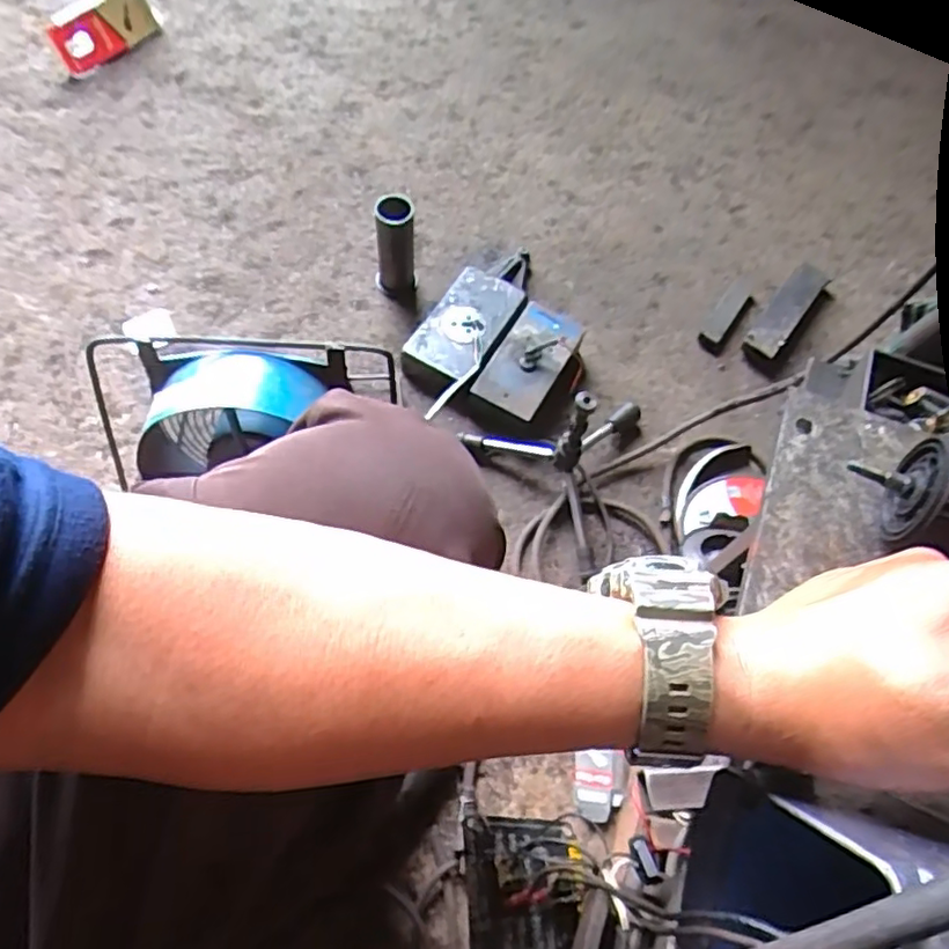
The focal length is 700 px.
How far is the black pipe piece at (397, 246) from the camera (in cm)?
91.0
